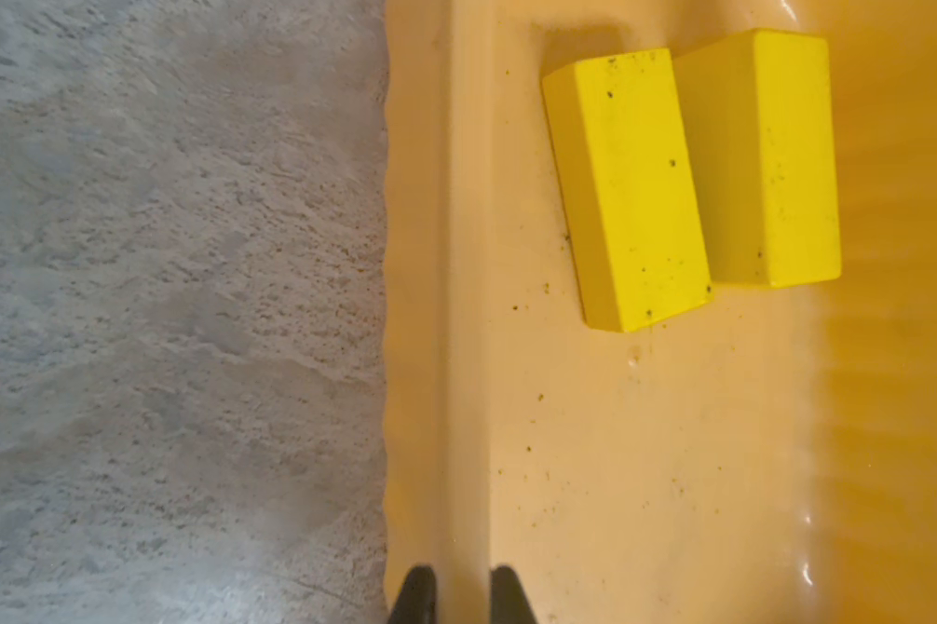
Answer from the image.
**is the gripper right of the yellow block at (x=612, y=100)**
No

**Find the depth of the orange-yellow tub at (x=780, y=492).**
19.7 centimetres

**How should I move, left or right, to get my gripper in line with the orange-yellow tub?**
Right

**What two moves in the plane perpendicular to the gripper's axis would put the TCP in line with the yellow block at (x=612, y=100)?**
Right: 3.5 centimetres, up: 4.7 centimetres

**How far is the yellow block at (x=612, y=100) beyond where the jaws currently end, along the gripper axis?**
8.6 centimetres

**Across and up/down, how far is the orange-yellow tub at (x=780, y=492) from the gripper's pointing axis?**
Right: 9.9 centimetres, down: 6.9 centimetres

